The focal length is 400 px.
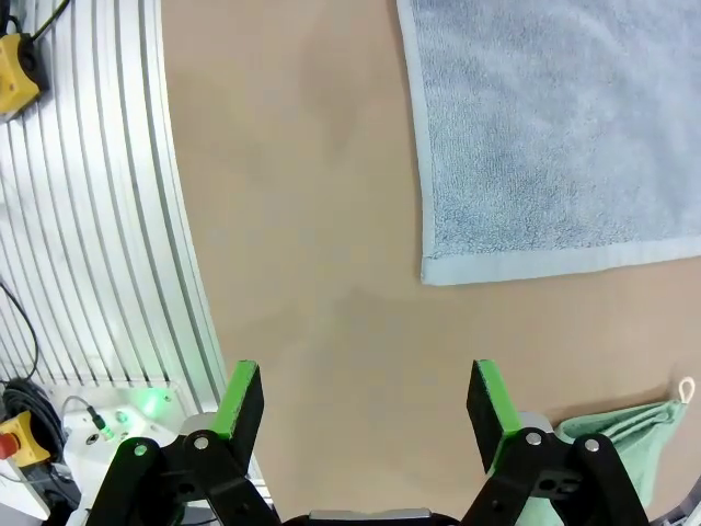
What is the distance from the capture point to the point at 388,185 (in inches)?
8.84

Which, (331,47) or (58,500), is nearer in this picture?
(331,47)

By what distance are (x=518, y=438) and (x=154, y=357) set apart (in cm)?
43.2

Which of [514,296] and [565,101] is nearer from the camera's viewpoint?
[565,101]

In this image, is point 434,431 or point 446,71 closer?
point 446,71

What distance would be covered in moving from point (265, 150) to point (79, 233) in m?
0.29

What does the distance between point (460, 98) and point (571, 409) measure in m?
0.26

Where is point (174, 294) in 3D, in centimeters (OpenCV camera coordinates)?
(-18.8, 2.5, 39.2)

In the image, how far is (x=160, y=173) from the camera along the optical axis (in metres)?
0.35

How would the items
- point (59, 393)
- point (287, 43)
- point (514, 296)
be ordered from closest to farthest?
point (287, 43) → point (514, 296) → point (59, 393)

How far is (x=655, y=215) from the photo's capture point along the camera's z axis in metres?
0.23

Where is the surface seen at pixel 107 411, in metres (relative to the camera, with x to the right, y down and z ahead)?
(-0.317, 0.183, 0.426)

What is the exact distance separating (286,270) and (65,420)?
1.535 feet

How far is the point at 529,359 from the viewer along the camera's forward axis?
0.882 ft

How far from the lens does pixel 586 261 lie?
24.2 cm

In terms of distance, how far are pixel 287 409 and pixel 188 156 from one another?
0.617ft

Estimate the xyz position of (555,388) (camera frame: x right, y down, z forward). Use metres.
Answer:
(0.162, 0.094, 0.280)

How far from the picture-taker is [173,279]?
38.7 cm

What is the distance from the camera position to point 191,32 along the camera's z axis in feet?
0.62

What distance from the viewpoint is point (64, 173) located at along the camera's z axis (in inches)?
13.47

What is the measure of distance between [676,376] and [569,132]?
0.27 metres

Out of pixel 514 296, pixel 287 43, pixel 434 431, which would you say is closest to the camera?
pixel 287 43

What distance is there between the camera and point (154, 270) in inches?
15.05
